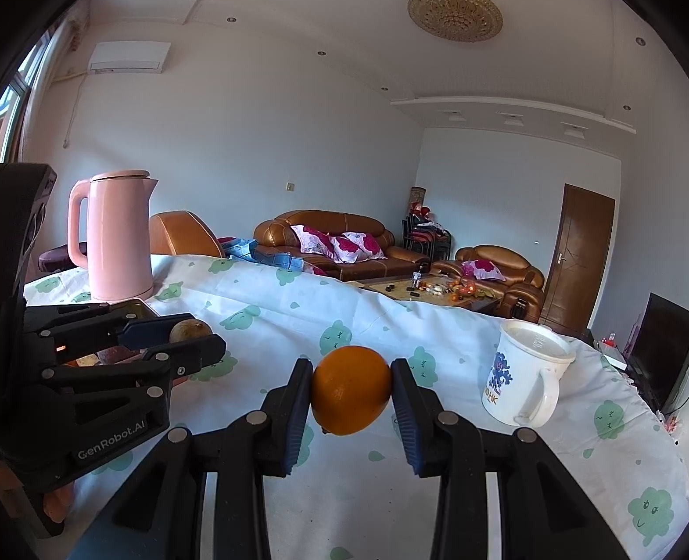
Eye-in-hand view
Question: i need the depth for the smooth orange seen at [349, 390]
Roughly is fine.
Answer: 0.1 m

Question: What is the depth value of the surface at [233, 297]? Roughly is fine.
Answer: 0.4 m

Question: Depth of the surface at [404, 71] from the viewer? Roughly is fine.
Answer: 2.6 m

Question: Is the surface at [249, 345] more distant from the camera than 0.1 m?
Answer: yes

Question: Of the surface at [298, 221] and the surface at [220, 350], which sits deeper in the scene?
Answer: the surface at [298, 221]

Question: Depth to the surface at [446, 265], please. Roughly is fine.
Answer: 3.3 m

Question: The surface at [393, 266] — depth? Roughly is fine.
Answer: 3.0 m

